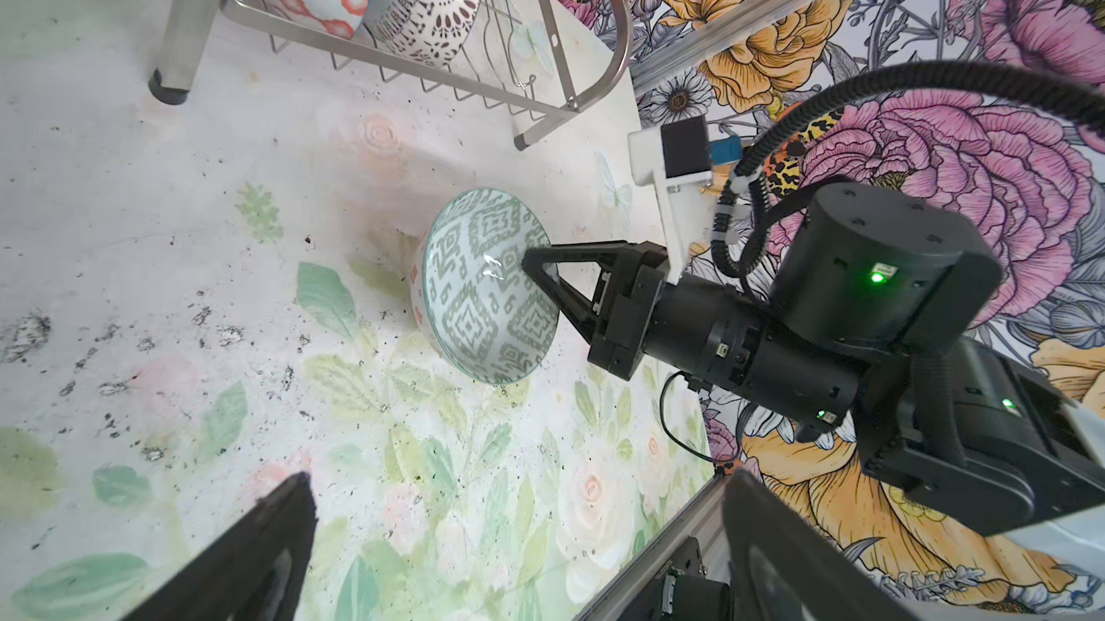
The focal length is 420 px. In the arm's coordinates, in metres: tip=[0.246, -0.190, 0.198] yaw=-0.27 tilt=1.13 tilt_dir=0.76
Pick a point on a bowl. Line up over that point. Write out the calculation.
Bowl: pixel (484, 314)
Spot straight below the gripper: (238, 482)
Error right in the image ≈ 0.122 m
Error up in the image ≈ 0.100 m
Image right, in the arm's axes = (cos(yaw), sin(yaw)) = (cos(-0.27), sin(-0.27)) = (0.964, -0.267)
Image up, in the arm's axes = (-sin(yaw), cos(yaw)) = (0.267, 0.964)
Move = error right * image right + error up * image up = 0.122 * (0.964, -0.267) + 0.100 * (0.267, 0.964) = (0.144, 0.064) m
Target = tip + move = (0.246, -0.190) + (0.144, 0.064) = (0.390, -0.126) m
Distance to move = sqrt(0.144^2 + 0.064^2) = 0.158 m
Lined up before moving (within 0.02 m)? 0.158 >= 0.02, so no
